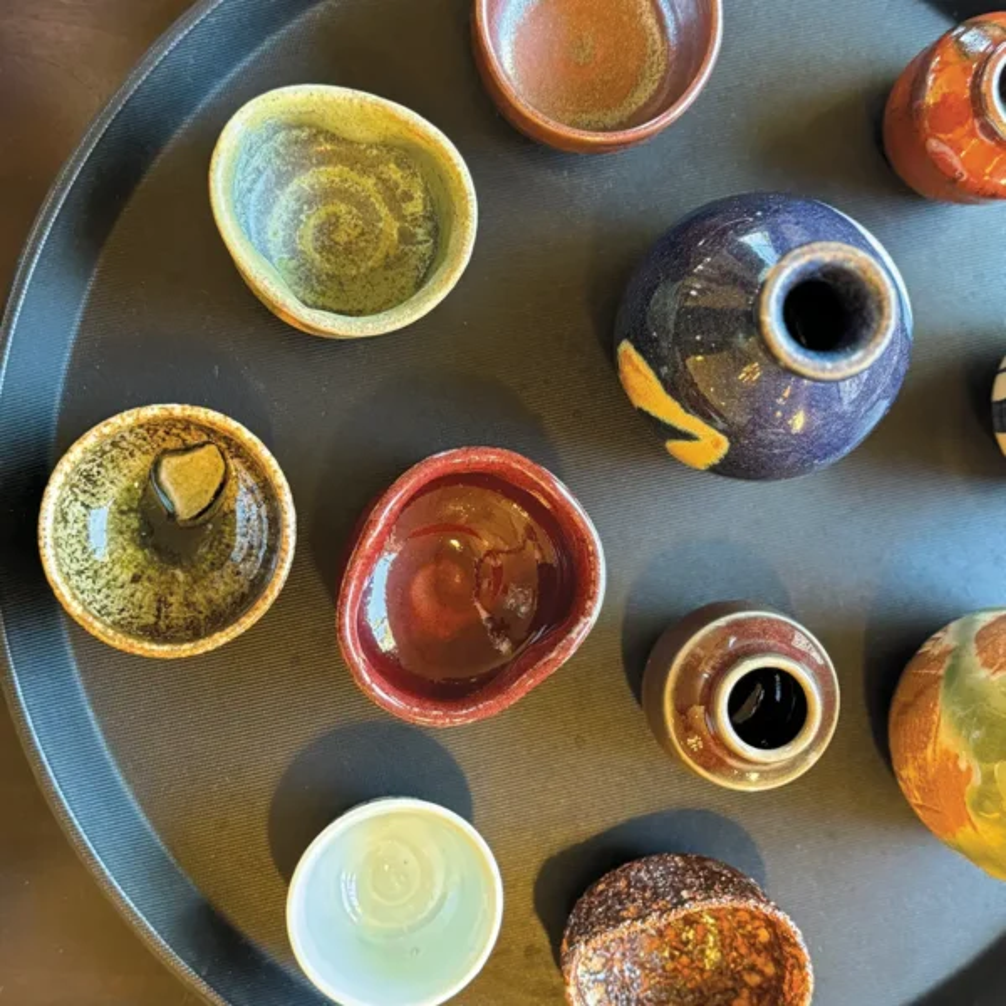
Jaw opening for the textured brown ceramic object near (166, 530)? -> around 6.9cm
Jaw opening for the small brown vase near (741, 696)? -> around 5.1cm
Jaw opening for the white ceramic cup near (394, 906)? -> around 6.0cm
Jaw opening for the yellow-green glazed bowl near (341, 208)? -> around 7.5cm
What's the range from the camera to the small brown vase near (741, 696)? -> around 39.3cm
